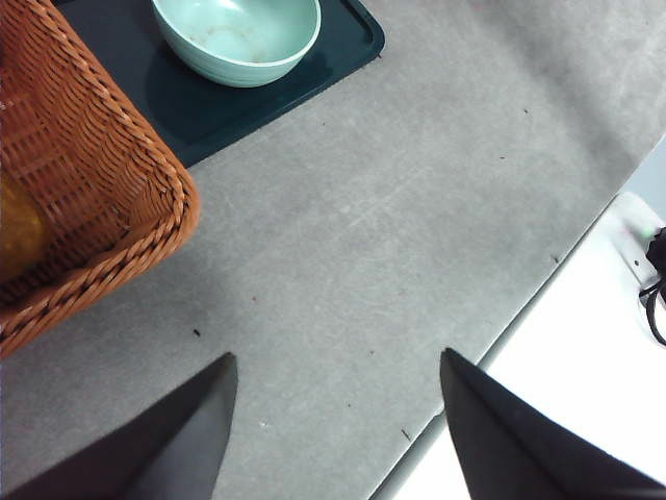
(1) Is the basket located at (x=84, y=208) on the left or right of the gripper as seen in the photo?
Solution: Pretty sure it's left.
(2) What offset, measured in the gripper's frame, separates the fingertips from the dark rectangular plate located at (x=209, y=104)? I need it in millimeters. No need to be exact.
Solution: Move 101 millimeters to the left, 49 millimeters up and 273 millimeters forward.
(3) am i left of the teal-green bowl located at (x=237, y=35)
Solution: no
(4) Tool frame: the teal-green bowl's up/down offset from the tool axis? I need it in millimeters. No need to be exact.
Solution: Move 100 millimeters up.
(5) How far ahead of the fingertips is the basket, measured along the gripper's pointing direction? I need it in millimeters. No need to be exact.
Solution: I'd say 183 millimeters.
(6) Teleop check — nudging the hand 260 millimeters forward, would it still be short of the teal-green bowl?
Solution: yes
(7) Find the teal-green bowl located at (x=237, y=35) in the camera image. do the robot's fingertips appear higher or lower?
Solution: The robot's fingertips are lower in the camera image.
